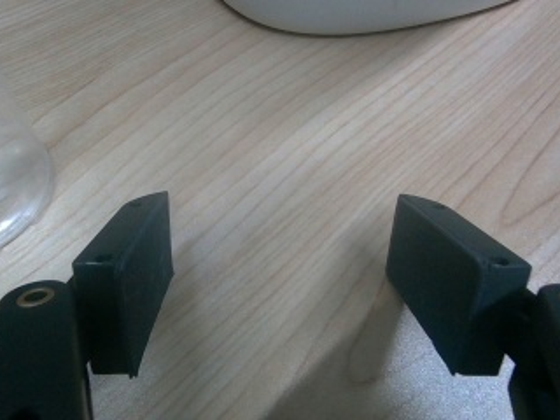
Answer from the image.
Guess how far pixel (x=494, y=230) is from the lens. 12.0 cm
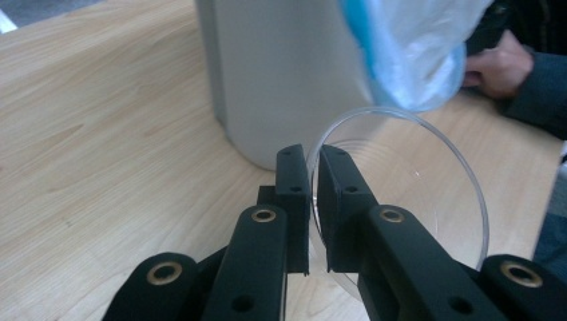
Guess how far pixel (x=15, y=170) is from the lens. 25.2 cm
